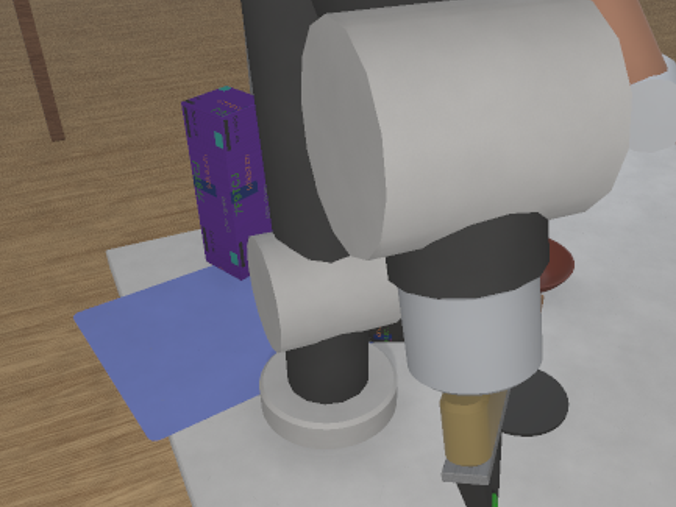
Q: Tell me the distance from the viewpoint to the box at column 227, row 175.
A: I'd say 84.6 centimetres.
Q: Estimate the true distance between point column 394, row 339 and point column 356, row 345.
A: 15.7 centimetres
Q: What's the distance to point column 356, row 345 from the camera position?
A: 66.5 centimetres from the camera.
